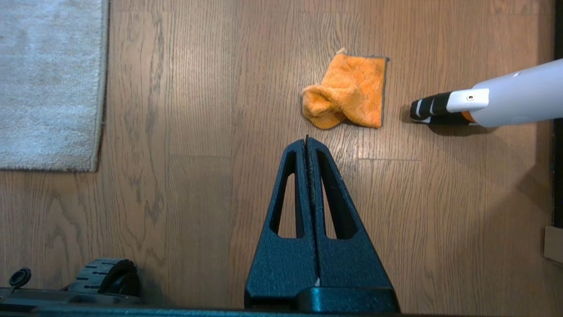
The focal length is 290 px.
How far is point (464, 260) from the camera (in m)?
0.555
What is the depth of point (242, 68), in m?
0.581
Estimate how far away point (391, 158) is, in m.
0.570
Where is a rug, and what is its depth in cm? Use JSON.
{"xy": [53, 30], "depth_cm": 58.6}
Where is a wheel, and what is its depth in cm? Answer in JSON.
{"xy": [108, 276], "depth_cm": 47.1}
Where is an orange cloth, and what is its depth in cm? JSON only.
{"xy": [346, 97], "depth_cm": 51.6}
